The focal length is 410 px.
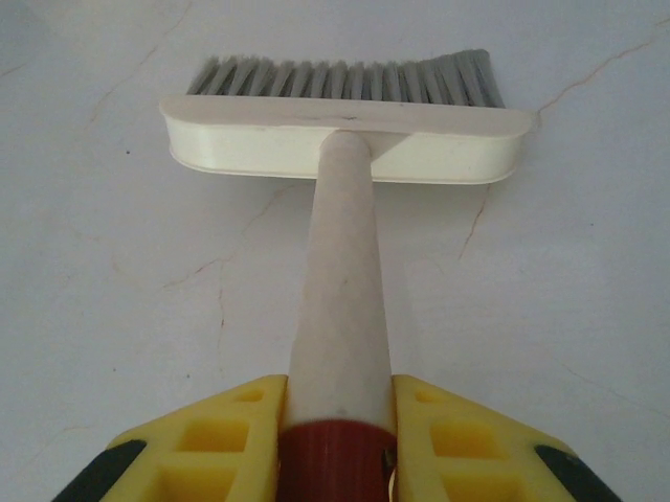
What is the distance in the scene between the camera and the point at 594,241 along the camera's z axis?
179 millimetres

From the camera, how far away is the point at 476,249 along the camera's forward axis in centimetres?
19.1

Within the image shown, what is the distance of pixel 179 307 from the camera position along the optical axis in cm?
22.1

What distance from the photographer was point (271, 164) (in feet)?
0.554

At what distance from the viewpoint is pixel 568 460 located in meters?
0.063

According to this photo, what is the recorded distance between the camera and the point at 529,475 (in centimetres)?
6.1

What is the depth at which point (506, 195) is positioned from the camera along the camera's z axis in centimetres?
19.5

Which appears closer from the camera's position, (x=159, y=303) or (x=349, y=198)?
(x=349, y=198)

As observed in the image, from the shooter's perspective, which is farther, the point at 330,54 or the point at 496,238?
the point at 330,54

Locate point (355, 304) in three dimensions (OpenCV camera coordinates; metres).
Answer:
(0.005, 0.012, 0.095)

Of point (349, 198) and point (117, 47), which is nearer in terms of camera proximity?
point (349, 198)

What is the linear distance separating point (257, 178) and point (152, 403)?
0.431 feet

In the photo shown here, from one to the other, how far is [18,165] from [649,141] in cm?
38.6

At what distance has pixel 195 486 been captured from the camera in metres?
0.065

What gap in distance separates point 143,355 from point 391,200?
0.154 meters

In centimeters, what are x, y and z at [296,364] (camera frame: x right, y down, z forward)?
(-0.8, 2.4, 8.7)

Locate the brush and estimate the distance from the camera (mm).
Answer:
(339,131), 156 mm

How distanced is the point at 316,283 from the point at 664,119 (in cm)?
19.1
